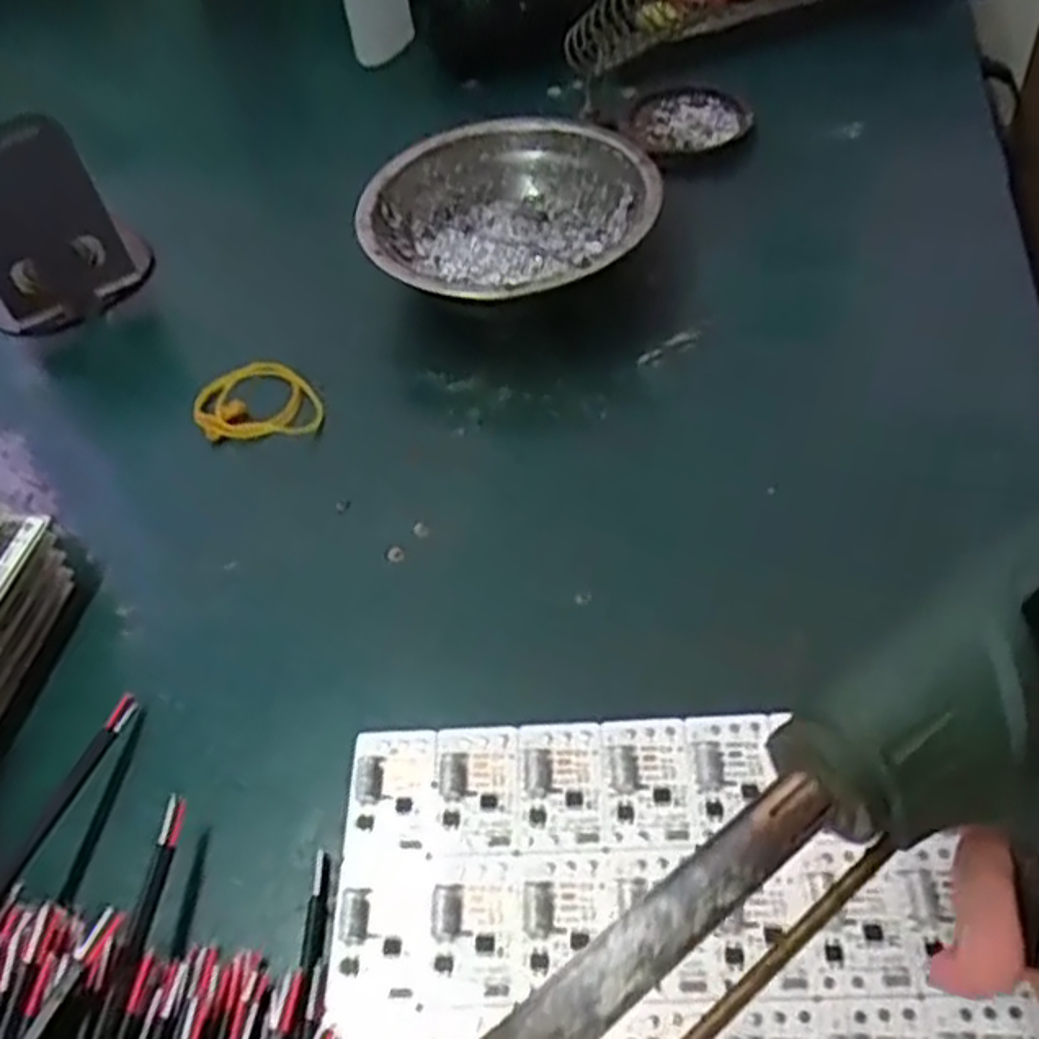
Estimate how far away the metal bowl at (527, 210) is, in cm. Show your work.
Edges: (358, 243), (659, 173)
True span ~ 13.8 cm
Span in the image = sqrt((659 - 358)**2 + (243 - 173)**2) = 309 px
Focal length ~ 970 px
Depth = focal length * true span / span in the image = 970 * 13.8 / 309 = 43.3 cm
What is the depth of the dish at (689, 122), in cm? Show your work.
Edges: (627, 130), (751, 112)
True span ~ 6.4 cm
Span in the image = sqrt((751 - 627)**2 + (130 - 112)**2) = 125 px
Depth = focal length * true span / span in the image = 970 * 6.4 / 125 = 49.7 cm
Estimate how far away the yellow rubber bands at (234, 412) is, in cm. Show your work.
Edges: (192, 415), (324, 402)
True span ~ 5.5 cm
Span in the image = sqrt((324 - 192)**2 + (415 - 402)**2) = 133 px
Depth = focal length * true span / span in the image = 970 * 5.5 / 133 = 40.1 cm
